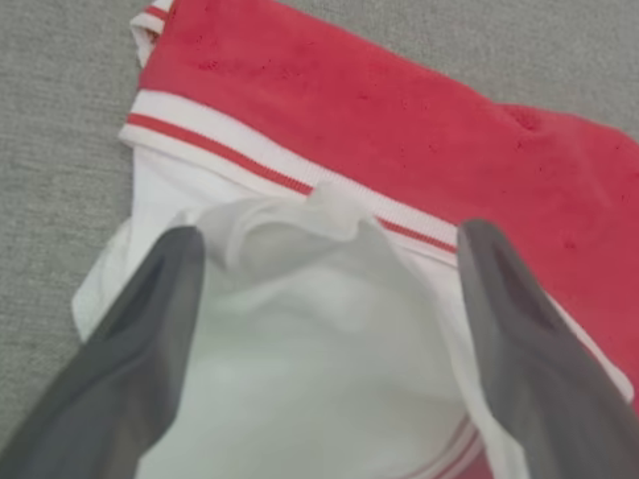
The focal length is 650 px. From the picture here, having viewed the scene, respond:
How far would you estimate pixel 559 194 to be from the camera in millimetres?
237

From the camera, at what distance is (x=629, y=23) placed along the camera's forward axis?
12.32 inches

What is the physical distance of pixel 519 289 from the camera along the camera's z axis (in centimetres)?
8.8

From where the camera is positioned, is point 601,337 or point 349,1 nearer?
point 601,337

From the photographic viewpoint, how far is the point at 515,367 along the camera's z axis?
79 mm

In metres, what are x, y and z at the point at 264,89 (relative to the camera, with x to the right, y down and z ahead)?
(-0.018, -0.050, 0.214)

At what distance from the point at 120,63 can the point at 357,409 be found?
0.424ft

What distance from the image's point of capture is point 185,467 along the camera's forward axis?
16.8cm

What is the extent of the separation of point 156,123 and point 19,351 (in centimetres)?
7.4

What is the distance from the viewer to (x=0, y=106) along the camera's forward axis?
190 millimetres

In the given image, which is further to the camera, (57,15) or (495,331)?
(57,15)

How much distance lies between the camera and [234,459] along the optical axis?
173mm

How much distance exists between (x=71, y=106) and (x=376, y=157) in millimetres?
97

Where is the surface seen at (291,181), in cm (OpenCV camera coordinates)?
(-0.9, -1.9, 20.8)

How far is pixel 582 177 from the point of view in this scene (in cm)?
23.9

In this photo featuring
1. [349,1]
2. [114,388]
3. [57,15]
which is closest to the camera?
[114,388]

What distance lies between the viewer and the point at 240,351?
0.587ft

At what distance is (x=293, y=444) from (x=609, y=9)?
10.47 inches

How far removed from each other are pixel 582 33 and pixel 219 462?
0.25 m

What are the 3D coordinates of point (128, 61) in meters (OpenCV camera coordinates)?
(-0.061, -0.057, 0.209)

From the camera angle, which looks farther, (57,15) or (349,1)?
(349,1)

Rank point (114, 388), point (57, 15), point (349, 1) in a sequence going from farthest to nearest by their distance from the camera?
point (349, 1), point (57, 15), point (114, 388)

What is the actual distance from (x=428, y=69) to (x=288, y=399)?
12.6 centimetres
